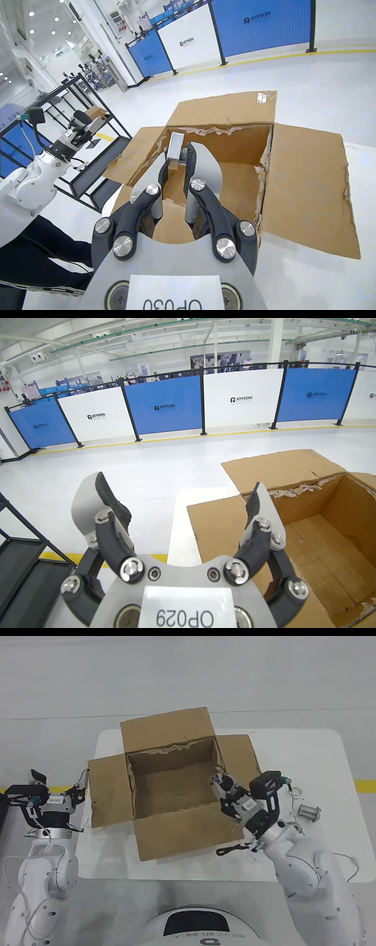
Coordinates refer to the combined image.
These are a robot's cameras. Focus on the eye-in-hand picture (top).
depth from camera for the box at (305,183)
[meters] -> roughly 0.21 meters
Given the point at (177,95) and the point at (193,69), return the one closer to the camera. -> the point at (177,95)
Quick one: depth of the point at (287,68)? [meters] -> roughly 1.88 meters
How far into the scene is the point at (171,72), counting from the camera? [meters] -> roughly 4.11 meters
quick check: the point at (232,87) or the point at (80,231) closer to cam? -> the point at (80,231)
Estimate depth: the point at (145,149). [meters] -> roughly 0.43 meters
